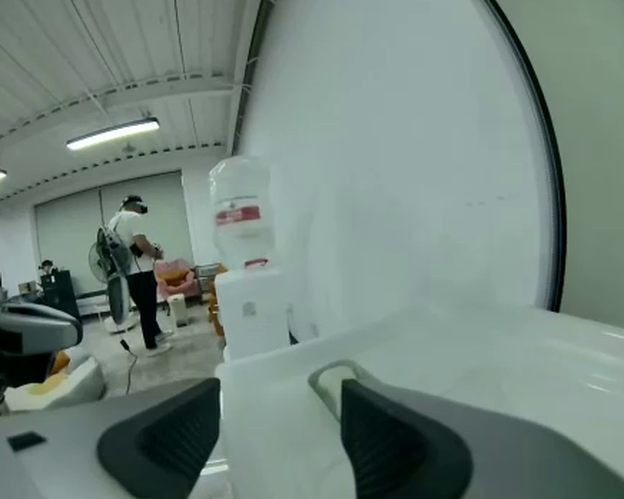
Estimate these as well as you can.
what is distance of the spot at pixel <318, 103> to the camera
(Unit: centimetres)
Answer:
92.3
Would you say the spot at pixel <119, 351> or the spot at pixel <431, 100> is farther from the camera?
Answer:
spot at pixel <119, 351>
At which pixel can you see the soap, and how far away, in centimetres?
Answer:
<335, 378>, 25.8 cm
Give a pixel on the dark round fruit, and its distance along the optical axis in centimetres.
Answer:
no dark round fruit in view
